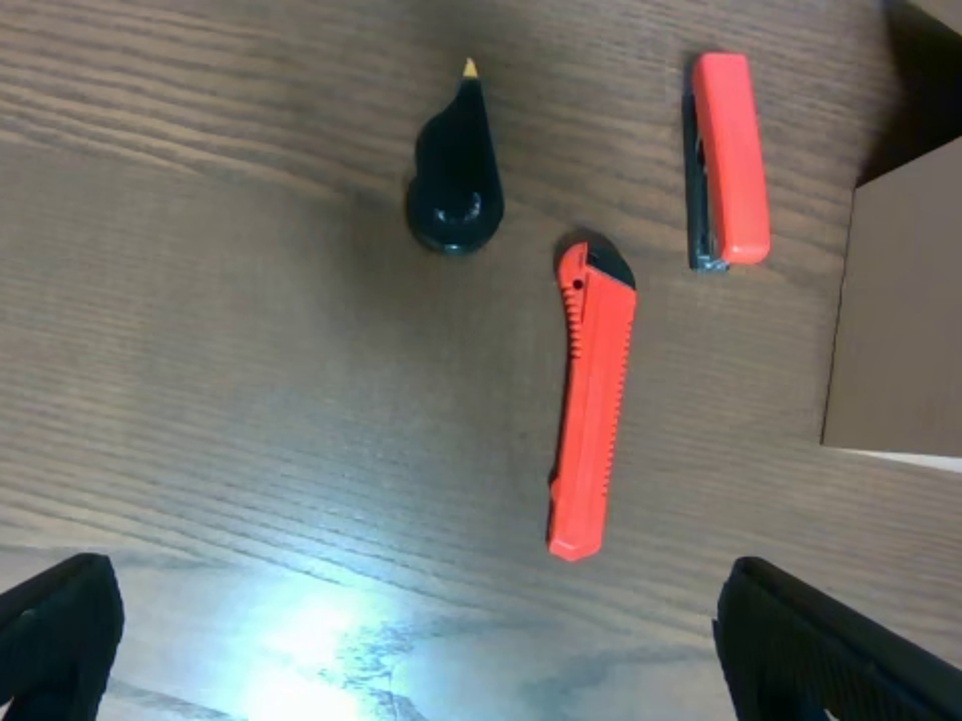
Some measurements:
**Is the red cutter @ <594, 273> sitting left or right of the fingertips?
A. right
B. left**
A

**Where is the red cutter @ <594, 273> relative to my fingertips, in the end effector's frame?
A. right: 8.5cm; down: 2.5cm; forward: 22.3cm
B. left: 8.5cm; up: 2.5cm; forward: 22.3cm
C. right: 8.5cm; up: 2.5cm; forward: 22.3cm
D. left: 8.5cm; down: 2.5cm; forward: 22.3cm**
A

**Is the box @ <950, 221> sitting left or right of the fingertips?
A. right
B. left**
A

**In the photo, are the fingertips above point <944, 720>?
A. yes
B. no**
A

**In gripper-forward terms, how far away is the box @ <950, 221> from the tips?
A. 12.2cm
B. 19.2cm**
B

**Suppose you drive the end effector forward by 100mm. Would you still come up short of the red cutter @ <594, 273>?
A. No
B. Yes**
B

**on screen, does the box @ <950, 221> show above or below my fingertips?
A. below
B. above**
B

